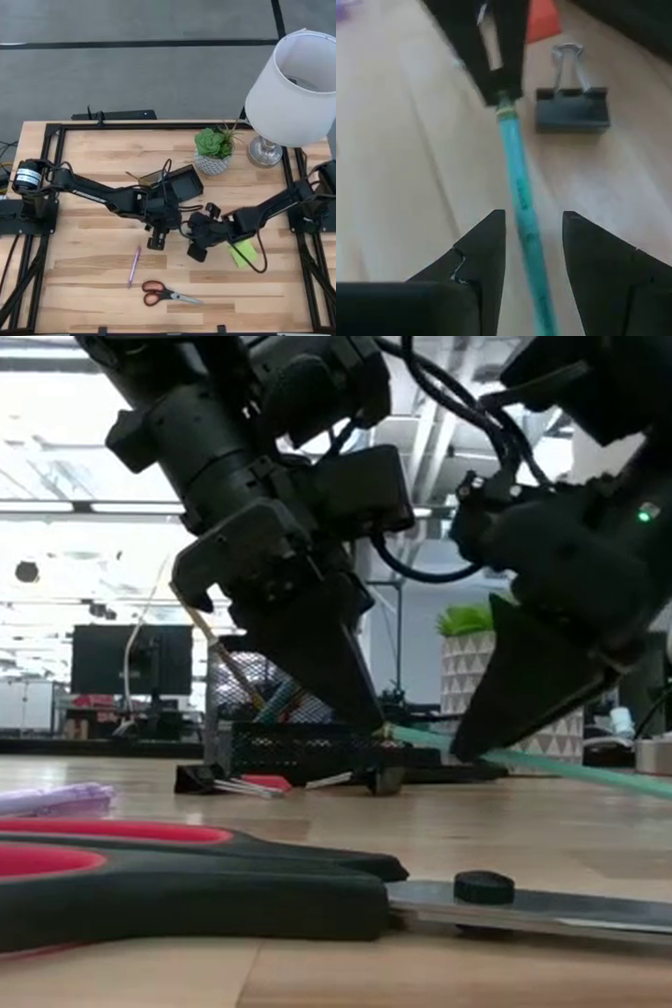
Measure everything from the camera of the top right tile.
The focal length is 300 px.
range to the binder clip located at 571,105	13.5cm
depth gap the spot at pixel 451,172 vs the spot at pixel 613,312	7.6cm
far object the spot at pixel 575,198 vs the spot at pixel 543,56	The spot at pixel 543,56
front-most of the spot at pixel 523,300, the spot at pixel 671,42	The spot at pixel 523,300
